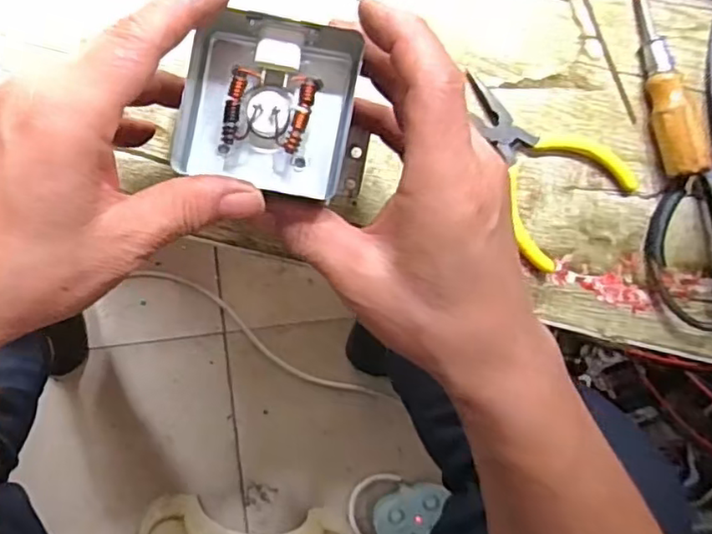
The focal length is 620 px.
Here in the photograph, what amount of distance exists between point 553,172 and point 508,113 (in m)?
0.047

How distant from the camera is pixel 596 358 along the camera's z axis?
857mm

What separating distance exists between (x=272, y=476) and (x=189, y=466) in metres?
0.117

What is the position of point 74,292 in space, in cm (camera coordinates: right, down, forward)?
(-10.5, 1.0, 21.6)

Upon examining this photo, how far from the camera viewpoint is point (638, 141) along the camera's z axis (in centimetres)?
41.6

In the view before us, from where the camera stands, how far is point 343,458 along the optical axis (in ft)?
2.874

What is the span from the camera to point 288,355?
84.7 centimetres

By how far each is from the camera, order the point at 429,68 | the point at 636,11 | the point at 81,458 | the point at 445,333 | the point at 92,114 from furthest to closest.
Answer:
the point at 81,458 > the point at 636,11 > the point at 445,333 > the point at 429,68 > the point at 92,114

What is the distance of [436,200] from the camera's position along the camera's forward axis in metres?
0.245

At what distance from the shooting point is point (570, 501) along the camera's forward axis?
290mm

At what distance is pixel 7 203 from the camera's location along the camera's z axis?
0.627 ft

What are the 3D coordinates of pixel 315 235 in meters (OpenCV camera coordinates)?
(-0.020, -0.014, 0.272)

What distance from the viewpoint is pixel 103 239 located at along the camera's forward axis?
8.55 inches

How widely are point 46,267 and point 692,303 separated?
1.252 ft

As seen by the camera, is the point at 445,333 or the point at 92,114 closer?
the point at 92,114

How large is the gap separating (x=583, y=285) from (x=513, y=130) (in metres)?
0.105

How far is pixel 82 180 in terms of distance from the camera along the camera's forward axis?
0.676ft

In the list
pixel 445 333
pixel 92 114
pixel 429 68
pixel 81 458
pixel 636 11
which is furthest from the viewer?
pixel 81 458

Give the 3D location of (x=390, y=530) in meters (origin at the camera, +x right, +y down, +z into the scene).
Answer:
(0.039, 0.361, 0.879)

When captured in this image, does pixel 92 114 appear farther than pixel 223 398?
No

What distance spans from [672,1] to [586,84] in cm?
7.5

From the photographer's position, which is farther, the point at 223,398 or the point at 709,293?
the point at 223,398

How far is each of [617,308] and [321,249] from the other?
0.232 m
